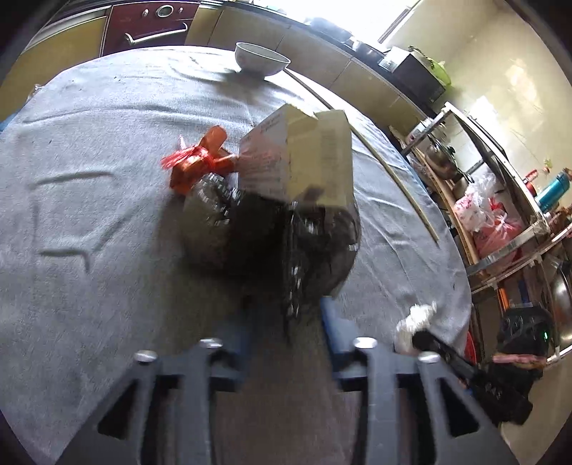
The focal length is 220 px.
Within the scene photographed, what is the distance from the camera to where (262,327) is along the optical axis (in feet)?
0.45

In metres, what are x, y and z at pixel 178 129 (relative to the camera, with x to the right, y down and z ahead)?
(-0.111, -0.120, 0.184)

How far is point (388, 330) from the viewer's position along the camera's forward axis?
0.18m

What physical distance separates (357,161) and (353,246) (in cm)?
24.2

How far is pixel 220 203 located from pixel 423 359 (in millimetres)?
129

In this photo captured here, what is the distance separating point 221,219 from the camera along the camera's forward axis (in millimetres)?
123

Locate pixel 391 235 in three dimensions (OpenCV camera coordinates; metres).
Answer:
(0.138, -0.014, 0.263)

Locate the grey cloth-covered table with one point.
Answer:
[89, 214]

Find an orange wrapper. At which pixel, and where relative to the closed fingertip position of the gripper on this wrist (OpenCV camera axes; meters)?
[200, 161], offset (-0.061, -0.096, 0.011)

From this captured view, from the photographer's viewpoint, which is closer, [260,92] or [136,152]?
[136,152]

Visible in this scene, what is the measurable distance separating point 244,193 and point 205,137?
0.07 meters

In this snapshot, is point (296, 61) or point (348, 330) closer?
point (348, 330)

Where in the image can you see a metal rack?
[501, 200]

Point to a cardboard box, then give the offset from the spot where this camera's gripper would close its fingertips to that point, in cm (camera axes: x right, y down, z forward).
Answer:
(300,157), offset (0.7, -7.6, -3.4)

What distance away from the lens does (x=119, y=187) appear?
0.427 feet

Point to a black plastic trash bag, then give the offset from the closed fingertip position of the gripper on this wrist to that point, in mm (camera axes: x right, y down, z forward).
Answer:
(271, 235), offset (-8, -41, -1)

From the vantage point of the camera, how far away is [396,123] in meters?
1.24

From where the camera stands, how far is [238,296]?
140 millimetres

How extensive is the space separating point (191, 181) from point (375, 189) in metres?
0.26

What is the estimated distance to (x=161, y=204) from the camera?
0.14m

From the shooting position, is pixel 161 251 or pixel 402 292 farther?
pixel 402 292

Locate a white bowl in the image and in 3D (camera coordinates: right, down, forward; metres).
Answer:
(260,59), at (-0.044, -0.335, 0.288)

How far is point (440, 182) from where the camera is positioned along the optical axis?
725mm
